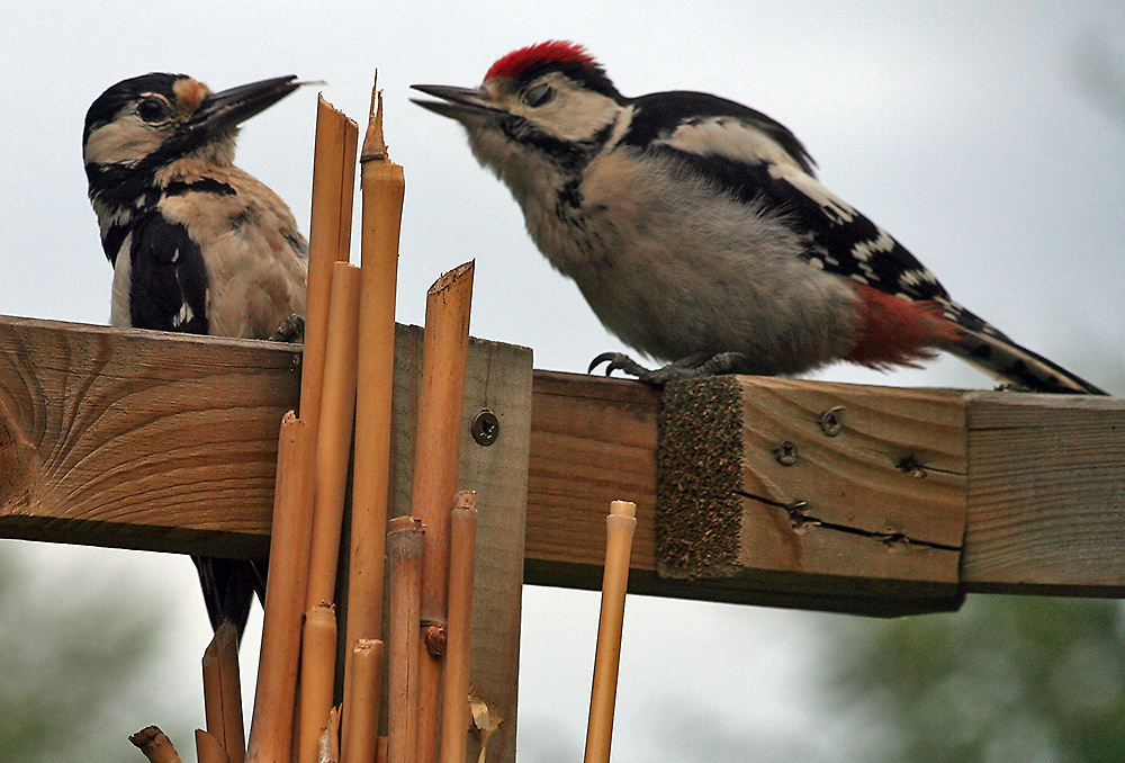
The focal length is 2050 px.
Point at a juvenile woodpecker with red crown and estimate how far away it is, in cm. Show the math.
Location: (712, 233)
Edges: (414, 87), (1100, 391)
Span in the image = sqrt((1100 - 414)**2 + (391 - 87)**2) = 750 px
True span ~ 22.0 cm
Distance = focal length * true span / span in the image = 2050 * 22.0 / 750 = 60.1 cm
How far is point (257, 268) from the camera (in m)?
0.59
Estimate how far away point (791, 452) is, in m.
0.44
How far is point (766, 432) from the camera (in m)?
0.44
